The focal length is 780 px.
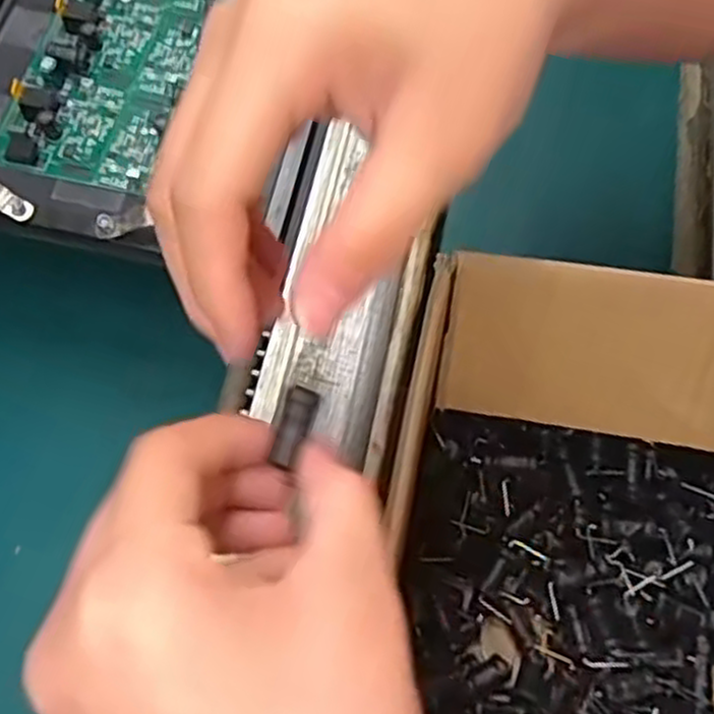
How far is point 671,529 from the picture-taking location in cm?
33.2

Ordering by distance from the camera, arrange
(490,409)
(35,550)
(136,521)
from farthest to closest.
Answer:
(35,550)
(490,409)
(136,521)

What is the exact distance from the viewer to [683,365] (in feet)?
0.945

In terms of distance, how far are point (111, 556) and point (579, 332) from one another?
0.633 feet

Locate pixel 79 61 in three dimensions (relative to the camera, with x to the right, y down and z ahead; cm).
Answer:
(-14.7, -15.6, 38.9)

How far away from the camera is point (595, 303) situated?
0.281 meters

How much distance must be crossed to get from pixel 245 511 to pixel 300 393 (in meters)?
0.035

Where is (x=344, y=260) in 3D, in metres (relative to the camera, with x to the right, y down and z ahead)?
(-0.004, -0.022, 0.180)

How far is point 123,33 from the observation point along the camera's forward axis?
0.407 meters

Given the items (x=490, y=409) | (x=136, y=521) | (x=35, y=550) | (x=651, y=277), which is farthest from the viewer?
(x=35, y=550)

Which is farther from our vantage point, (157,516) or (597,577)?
(597,577)

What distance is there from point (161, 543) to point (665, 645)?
0.253 m

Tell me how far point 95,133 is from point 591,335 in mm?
259

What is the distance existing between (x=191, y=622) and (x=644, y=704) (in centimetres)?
23.7

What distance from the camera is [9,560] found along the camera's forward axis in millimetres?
401

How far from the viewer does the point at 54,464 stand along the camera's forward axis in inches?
16.86

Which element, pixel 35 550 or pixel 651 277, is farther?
pixel 35 550

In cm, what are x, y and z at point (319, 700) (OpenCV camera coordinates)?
(-0.8, 6.4, 15.0)

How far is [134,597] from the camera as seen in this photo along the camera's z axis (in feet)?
0.470

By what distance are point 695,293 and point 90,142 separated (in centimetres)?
28.3

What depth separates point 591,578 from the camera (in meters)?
0.332

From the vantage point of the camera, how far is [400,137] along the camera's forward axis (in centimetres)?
17.7
